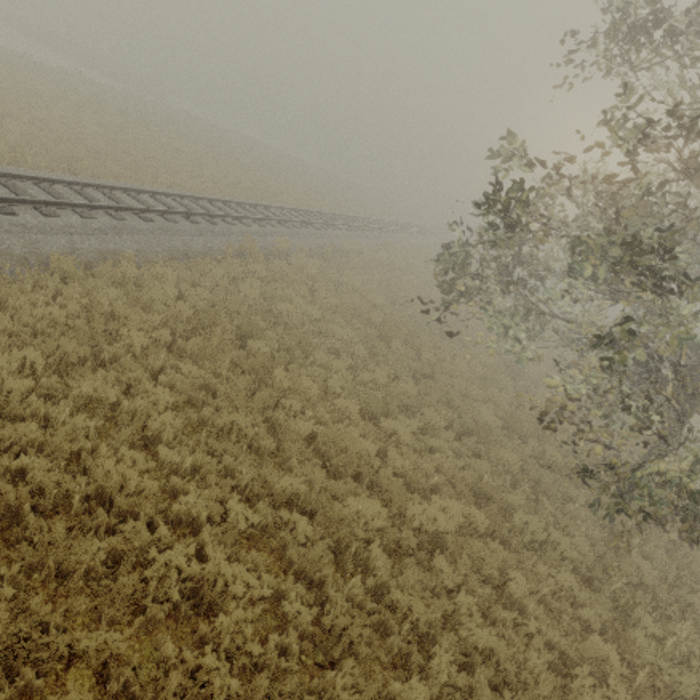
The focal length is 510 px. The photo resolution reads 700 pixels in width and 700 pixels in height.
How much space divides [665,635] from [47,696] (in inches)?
361

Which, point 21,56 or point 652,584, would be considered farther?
point 21,56

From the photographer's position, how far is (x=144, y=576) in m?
5.23

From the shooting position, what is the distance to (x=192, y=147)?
31539mm

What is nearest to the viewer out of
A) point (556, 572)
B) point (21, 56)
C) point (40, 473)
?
point (40, 473)

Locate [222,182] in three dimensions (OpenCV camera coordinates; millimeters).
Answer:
(-6809, -8948, 26046)

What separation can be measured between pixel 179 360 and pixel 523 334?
7960 mm

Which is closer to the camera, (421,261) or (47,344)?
(47,344)

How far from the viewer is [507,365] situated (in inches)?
806

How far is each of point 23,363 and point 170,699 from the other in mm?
5223

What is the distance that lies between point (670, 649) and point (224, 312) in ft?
33.5

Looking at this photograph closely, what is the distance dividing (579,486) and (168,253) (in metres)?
12.2

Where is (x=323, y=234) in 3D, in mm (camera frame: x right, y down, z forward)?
(-1374, -5777, 24816)

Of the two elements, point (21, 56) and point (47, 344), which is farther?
point (21, 56)

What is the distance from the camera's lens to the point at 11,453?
5874 mm

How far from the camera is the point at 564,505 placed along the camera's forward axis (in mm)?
12418

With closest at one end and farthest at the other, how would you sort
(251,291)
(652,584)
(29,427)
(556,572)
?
(29,427)
(556,572)
(652,584)
(251,291)

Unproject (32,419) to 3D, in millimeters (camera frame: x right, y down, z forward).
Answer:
(-4376, 948, 6687)

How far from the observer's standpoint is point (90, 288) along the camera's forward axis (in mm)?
10032

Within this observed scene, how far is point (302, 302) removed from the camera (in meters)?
15.0

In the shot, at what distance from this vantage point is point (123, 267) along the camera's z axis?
36.1 feet

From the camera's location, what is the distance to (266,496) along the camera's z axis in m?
7.94
